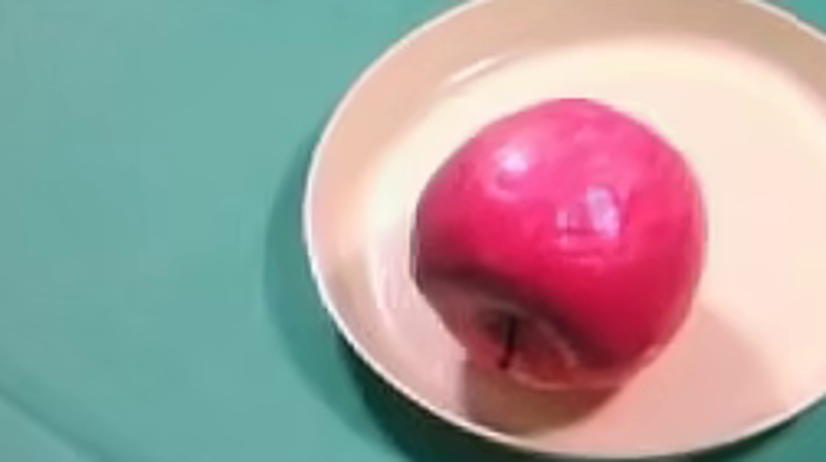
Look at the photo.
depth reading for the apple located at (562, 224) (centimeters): 40.6
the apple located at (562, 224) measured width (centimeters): 7.8
